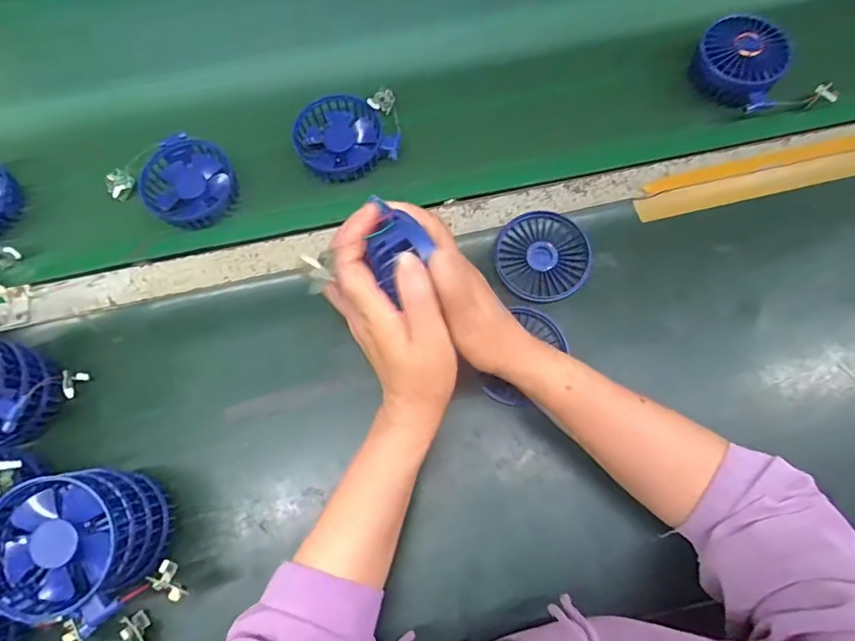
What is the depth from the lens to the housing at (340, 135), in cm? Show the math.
Edge pixels: (291, 136), (401, 136)
True size parallel to the image plane ≈ 11.3 cm
Apparent size = 401 − 291 = 110 px
Focal length ≈ 530 px
Distance from the camera = focal length × true size / apparent size = 530 × 11.3 / 110 = 54.4 cm
